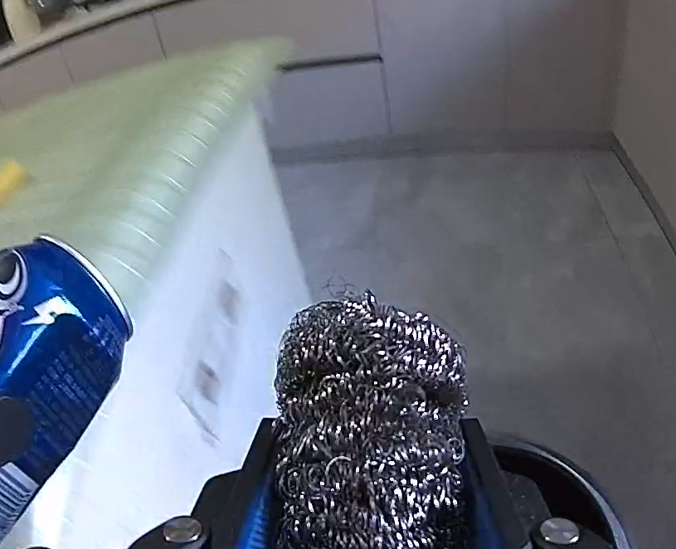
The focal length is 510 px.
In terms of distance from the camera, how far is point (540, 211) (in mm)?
1557

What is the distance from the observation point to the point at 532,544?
67 millimetres

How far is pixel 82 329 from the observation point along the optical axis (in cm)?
13.6

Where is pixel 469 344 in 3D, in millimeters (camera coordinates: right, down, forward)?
(329, 175, 1242)

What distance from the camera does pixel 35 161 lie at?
474 mm

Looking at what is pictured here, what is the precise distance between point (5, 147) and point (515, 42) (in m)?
1.53

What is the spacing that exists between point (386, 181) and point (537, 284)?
702mm

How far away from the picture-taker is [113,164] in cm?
41.6

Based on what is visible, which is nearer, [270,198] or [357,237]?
[270,198]

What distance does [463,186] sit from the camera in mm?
1712

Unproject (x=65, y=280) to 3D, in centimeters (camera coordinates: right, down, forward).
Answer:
(-8.3, 0.1, 13.9)

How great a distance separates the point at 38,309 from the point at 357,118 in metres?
1.78

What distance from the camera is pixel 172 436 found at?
0.39 m

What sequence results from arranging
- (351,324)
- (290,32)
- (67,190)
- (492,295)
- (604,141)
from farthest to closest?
(604,141) > (290,32) > (492,295) > (67,190) > (351,324)

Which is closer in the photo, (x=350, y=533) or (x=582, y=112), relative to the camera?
(x=350, y=533)

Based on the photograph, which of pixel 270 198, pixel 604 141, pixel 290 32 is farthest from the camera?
pixel 604 141

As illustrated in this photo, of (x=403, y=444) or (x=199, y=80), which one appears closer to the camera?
(x=403, y=444)

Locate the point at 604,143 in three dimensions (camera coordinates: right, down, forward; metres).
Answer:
(1.013, -0.519, 1.722)

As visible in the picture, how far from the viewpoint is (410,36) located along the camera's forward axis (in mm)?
1549

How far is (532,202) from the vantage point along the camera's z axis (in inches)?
62.71

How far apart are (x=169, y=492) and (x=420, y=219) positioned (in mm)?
1362

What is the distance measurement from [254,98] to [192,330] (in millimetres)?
278

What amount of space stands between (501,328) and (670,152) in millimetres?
761
